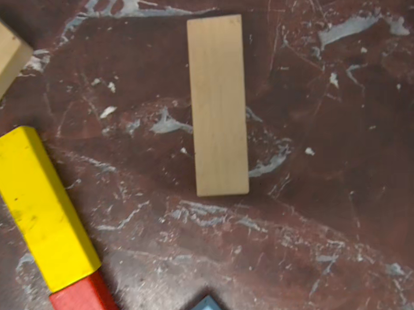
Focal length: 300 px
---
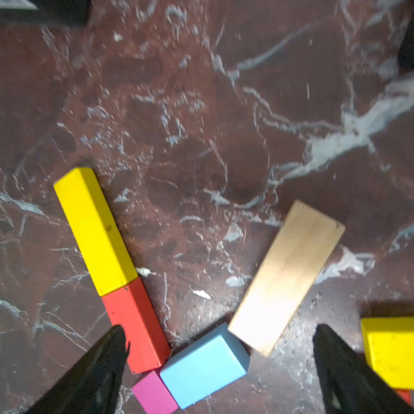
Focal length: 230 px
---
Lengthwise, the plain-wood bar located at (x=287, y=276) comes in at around 89 mm.
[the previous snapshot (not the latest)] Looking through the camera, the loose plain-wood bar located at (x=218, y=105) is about 165 mm away.
